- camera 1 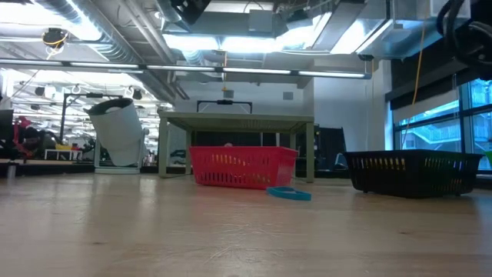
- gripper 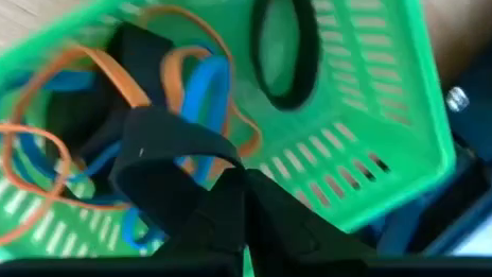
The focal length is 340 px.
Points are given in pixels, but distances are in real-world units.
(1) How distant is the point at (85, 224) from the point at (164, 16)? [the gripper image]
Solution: About 94 millimeters
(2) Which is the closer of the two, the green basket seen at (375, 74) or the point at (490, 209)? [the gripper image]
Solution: The green basket seen at (375, 74)
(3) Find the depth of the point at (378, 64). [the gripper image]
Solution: About 133 millimeters
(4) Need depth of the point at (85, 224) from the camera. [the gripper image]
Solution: About 143 millimeters
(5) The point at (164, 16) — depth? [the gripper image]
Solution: About 137 millimeters
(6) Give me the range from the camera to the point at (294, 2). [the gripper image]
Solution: About 142 millimeters
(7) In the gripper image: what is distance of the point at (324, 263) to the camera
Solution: About 58 millimeters
